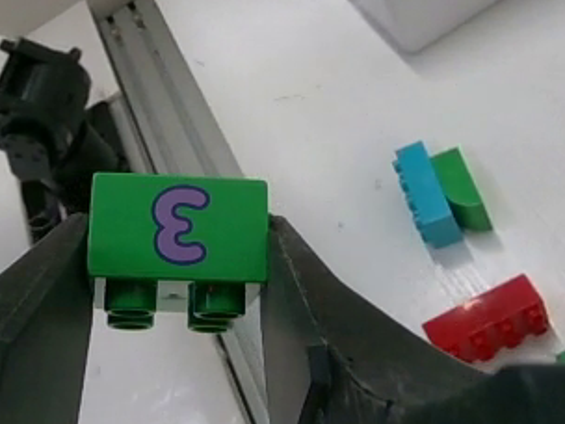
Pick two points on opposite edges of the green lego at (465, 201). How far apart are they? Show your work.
Actual size ~ 5.3 cm
Opposite edges: (443, 153), (479, 231)
Apparent size = sqrt((479 - 443)**2 + (231 - 153)**2) = 86 px
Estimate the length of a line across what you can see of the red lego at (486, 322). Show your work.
Actual size ~ 3.1 cm
Opposite edges: (474, 297), (499, 347)
Apparent size = sqrt((499 - 474)**2 + (347 - 297)**2) = 56 px
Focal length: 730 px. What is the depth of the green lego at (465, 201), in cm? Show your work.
Distance from the camera = focal length * actual size / apparent size = 730 * 5.3 / 86 = 45.0 cm
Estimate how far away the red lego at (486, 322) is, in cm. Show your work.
Distance from the camera = focal length * actual size / apparent size = 730 * 3.1 / 56 = 40.4 cm
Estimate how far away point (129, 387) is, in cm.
50.7
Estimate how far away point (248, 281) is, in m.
0.124
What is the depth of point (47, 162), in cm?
56.1
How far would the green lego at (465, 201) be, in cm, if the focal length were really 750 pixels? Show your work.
Distance from the camera = focal length * actual size / apparent size = 750 * 5.3 / 86 = 46.2 cm
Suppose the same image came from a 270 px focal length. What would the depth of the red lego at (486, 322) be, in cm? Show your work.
Distance from the camera = focal length * actual size / apparent size = 270 * 3.1 / 56 = 14.9 cm
